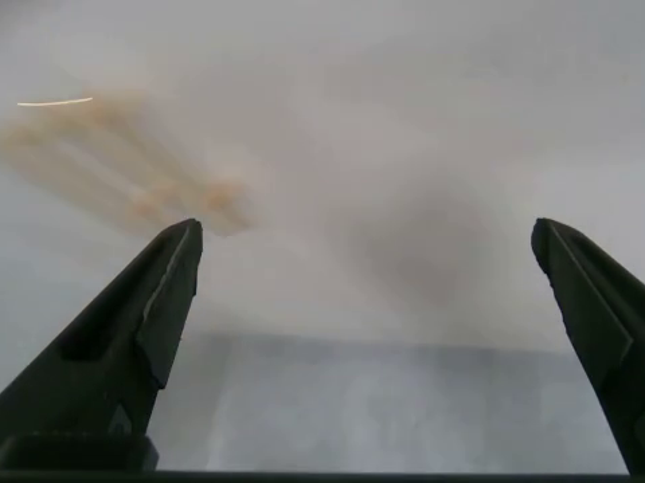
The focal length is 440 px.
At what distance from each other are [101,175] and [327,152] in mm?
190

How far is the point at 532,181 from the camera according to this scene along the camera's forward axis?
0.254 metres

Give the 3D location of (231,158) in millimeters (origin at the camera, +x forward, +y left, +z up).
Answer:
(290, 59, 54)

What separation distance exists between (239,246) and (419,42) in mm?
283

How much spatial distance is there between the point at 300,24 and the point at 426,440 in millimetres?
700

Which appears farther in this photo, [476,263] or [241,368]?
[241,368]

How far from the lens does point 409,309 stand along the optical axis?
50.7 cm

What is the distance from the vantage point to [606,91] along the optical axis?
7.41 inches

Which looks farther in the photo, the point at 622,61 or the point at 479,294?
the point at 479,294

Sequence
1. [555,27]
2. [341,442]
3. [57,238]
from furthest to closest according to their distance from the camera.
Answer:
[341,442] → [57,238] → [555,27]

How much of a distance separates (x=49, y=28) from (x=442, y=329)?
0.504 m

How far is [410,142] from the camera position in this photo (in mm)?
243

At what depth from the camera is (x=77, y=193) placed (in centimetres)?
38.3

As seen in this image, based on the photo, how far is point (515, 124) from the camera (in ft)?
0.708

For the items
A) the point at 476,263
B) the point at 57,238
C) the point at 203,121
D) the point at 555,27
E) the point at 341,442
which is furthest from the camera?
the point at 341,442

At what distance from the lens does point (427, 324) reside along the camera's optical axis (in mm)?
554

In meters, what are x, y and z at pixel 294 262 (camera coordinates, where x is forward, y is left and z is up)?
(0.436, 0.026, -0.020)

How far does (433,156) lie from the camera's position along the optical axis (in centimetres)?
25.0

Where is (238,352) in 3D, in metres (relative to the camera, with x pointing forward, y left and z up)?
(0.946, 0.177, -0.236)

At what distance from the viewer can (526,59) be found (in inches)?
7.13

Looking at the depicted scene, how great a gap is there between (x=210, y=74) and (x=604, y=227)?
261 millimetres

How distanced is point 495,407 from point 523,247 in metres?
0.455

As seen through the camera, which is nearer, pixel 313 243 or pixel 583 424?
pixel 313 243
